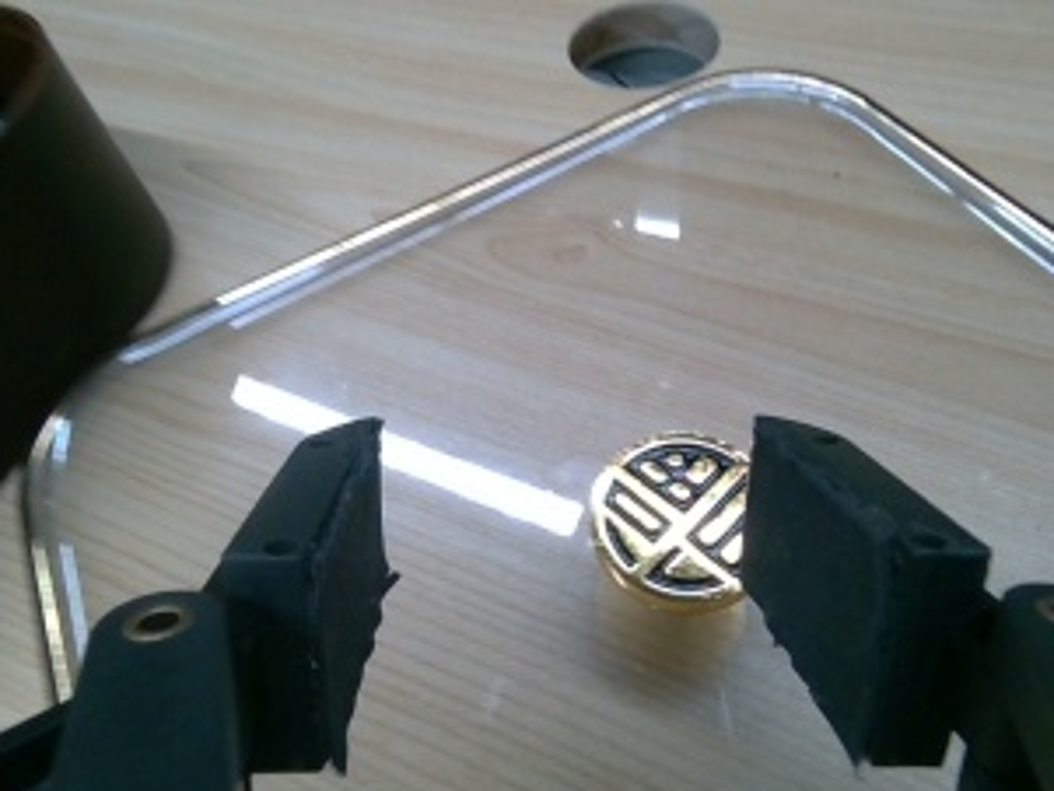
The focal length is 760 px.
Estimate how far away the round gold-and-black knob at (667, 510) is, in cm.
14.8
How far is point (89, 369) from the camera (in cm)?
20.5
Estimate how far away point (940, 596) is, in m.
0.069
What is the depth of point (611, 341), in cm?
19.1
